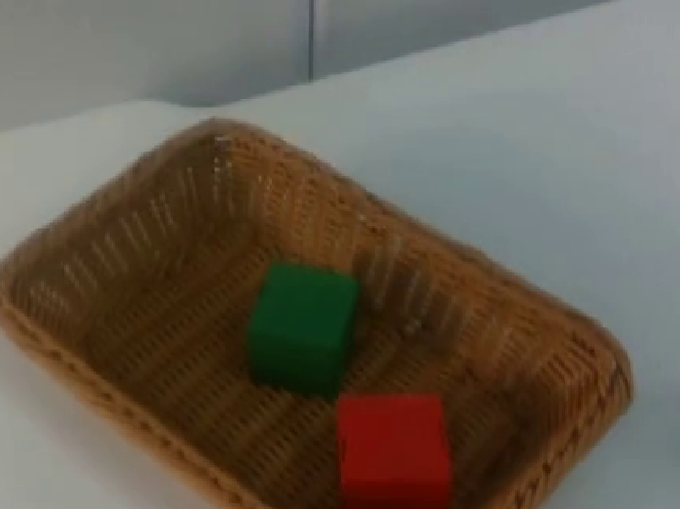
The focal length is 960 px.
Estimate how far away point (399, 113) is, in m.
0.661
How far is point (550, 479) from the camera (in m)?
0.427
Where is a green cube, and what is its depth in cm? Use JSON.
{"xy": [303, 324], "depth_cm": 48.2}
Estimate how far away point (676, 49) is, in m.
0.693
